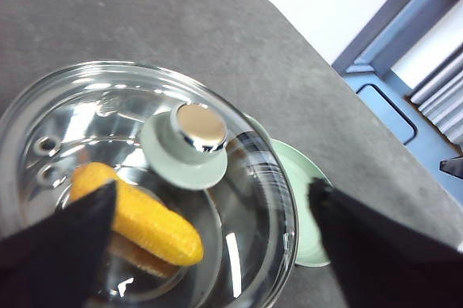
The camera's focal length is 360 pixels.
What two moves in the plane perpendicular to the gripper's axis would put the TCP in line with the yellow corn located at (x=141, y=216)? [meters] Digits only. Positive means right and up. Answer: (-0.060, -0.109)
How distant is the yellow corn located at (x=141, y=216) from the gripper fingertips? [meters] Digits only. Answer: 0.184
